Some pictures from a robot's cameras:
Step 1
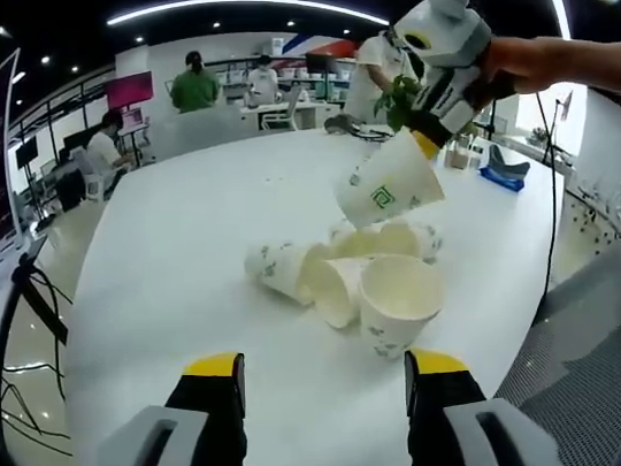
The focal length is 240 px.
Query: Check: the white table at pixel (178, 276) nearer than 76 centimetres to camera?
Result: yes
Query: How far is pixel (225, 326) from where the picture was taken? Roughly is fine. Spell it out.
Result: twenty-six centimetres
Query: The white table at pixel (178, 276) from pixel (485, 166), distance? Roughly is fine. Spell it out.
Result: ninety-five centimetres
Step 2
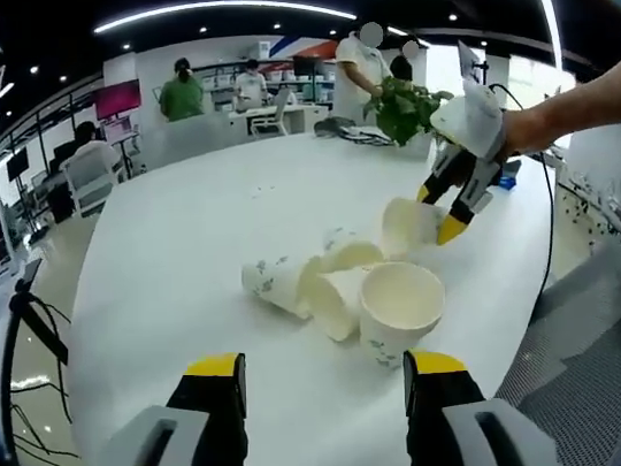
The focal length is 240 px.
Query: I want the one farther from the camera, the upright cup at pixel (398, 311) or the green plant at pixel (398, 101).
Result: the green plant
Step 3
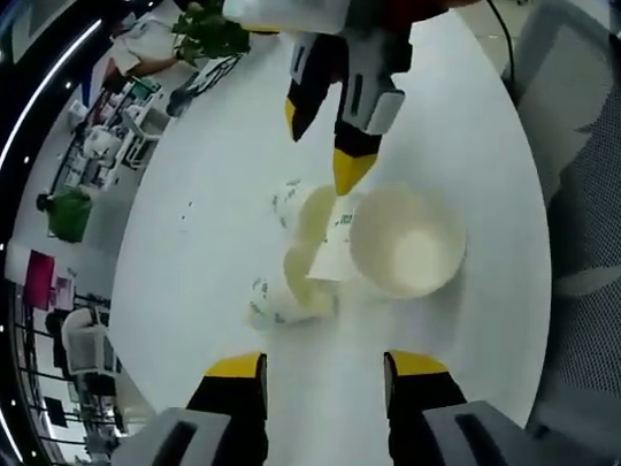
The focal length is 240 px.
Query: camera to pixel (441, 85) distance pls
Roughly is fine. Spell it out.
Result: twenty-six centimetres
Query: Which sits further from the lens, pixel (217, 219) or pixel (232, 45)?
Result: pixel (232, 45)
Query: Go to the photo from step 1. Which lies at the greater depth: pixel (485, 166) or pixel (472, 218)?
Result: pixel (485, 166)
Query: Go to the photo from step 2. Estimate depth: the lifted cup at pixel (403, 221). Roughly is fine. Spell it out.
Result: thirty centimetres
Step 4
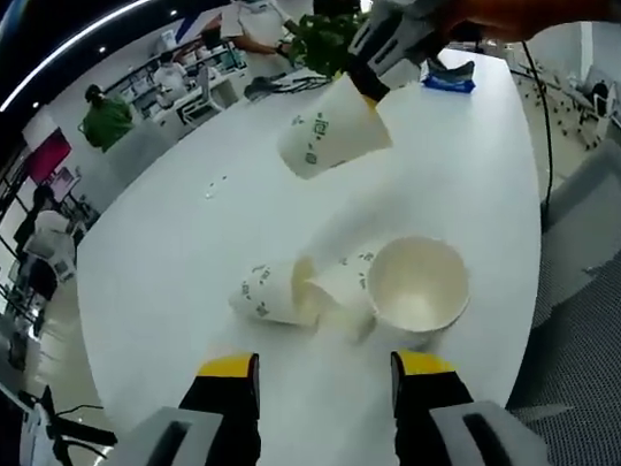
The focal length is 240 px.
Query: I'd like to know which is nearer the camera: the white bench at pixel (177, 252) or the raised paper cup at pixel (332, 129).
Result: the raised paper cup
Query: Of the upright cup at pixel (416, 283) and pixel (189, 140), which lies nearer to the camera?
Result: the upright cup at pixel (416, 283)
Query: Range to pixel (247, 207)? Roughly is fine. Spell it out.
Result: forty-two centimetres
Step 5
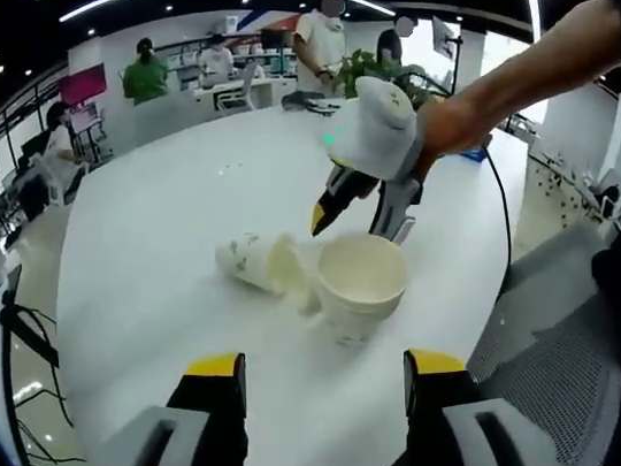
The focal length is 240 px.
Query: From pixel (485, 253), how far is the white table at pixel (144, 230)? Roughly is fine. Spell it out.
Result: sixty-three centimetres
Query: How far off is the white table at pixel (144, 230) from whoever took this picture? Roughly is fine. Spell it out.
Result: thirty-nine centimetres
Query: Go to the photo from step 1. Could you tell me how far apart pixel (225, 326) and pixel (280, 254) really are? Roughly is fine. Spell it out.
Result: eleven centimetres
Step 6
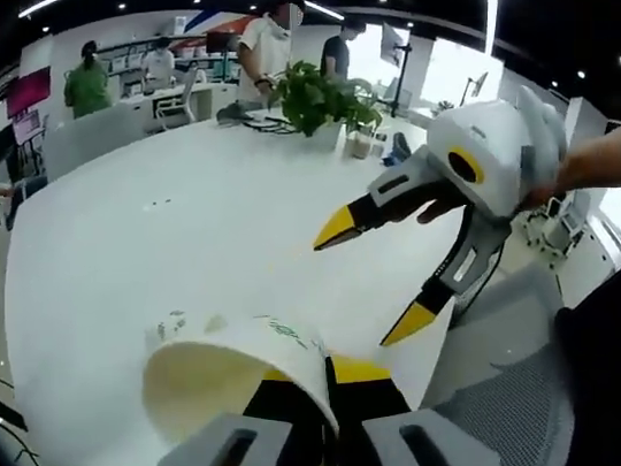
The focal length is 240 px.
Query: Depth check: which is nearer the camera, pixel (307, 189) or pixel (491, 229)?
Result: pixel (491, 229)
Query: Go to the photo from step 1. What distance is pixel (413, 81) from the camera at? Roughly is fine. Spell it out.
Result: seventy-two centimetres
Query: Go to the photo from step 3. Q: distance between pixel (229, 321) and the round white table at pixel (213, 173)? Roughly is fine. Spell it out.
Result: thirty-one centimetres
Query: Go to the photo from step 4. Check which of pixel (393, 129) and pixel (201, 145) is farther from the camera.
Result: pixel (201, 145)
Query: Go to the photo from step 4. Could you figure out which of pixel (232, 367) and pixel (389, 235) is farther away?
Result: pixel (389, 235)
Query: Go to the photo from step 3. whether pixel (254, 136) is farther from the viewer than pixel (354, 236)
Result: yes
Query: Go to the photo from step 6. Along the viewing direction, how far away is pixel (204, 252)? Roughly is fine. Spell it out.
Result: thirty-nine centimetres
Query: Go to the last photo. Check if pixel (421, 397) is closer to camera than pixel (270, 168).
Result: yes
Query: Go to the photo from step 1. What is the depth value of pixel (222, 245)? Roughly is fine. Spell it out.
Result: thirty-eight centimetres
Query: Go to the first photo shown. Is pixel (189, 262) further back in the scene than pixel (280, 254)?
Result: yes
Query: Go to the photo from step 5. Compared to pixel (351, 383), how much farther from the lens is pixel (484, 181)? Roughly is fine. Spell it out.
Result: thirty-six centimetres
